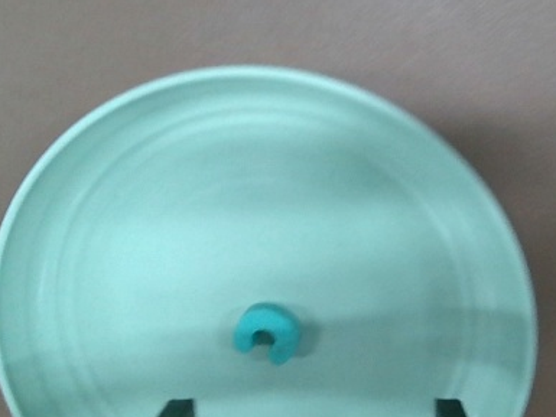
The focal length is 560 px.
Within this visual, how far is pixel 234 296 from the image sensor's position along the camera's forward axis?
0.220 m

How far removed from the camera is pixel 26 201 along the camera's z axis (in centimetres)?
20.7

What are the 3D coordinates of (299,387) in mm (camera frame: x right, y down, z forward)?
(9, 72, 224)

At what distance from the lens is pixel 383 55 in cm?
19.8

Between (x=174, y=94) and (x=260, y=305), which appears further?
(x=260, y=305)

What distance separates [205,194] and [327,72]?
63mm

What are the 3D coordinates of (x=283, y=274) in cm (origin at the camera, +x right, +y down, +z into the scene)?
(0.3, 2.5, 21.5)

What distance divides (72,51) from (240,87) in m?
0.070

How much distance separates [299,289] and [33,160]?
0.114 meters

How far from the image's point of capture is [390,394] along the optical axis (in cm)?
21.8

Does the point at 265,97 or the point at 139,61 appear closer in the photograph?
the point at 265,97

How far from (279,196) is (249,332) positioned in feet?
0.177

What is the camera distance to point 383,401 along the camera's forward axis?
21.9 cm

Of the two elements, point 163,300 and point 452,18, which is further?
point 163,300

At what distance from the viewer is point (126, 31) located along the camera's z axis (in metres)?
0.212

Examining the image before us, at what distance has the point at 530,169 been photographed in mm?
197

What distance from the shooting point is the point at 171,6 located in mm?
207

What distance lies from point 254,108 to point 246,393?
114mm

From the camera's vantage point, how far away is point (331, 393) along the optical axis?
0.730ft

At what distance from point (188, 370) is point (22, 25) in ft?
0.475

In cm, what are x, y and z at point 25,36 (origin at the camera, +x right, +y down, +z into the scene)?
(-9.2, -6.3, 21.9)
